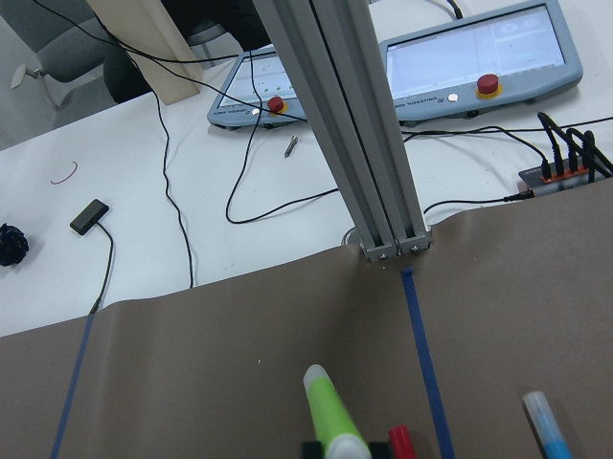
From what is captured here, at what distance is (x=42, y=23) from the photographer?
78.14 inches

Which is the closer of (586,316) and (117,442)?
(586,316)

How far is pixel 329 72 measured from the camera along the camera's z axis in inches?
11.49

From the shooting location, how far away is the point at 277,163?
78.0 centimetres

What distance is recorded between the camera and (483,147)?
2.099 feet

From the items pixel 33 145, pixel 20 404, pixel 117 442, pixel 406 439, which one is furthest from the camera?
pixel 33 145

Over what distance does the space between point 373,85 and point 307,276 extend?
24.1 centimetres

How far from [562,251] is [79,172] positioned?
3.195 feet

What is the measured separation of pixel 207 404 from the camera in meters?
0.440

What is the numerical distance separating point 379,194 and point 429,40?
51.1cm

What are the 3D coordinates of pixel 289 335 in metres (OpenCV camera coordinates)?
(-0.017, 0.110, 0.454)

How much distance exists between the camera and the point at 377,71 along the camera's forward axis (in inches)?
11.52

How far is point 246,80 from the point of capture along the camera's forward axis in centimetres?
91.7

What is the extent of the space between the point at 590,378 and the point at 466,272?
0.130m

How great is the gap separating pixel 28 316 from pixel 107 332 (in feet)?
1.119

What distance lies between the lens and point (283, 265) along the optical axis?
0.506 m

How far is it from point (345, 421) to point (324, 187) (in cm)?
55.7

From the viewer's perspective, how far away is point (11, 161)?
1.167m

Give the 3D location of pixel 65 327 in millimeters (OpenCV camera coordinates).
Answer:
(-314, 130, 574)

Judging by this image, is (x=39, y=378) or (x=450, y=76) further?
(x=450, y=76)

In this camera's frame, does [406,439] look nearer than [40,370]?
Yes

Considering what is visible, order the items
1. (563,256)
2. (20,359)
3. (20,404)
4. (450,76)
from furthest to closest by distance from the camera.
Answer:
(450,76) → (20,359) → (20,404) → (563,256)

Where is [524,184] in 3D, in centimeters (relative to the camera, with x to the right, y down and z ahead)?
(28.4, -5.7, 57.7)
